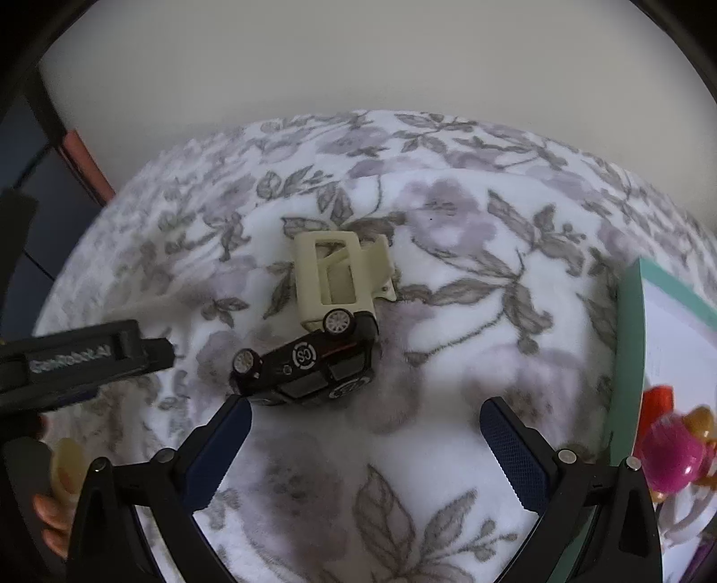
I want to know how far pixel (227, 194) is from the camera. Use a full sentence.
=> Along the camera's viewing axis, pixel (227, 194) is 239 millimetres out.
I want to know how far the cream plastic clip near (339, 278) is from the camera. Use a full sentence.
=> Along the camera's viewing axis, the cream plastic clip near (339, 278) is 132 millimetres out.
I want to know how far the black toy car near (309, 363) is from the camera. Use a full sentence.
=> Along the camera's viewing axis, the black toy car near (309, 363) is 105 millimetres out.
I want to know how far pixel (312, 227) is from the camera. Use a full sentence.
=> Along the camera's viewing axis, pixel (312, 227) is 183 millimetres out.
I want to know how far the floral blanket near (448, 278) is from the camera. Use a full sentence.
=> Along the camera's viewing axis, the floral blanket near (448, 278) is 149 millimetres out.
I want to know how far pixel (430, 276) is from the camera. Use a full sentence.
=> Along the camera's viewing axis, pixel (430, 276) is 151 millimetres out.
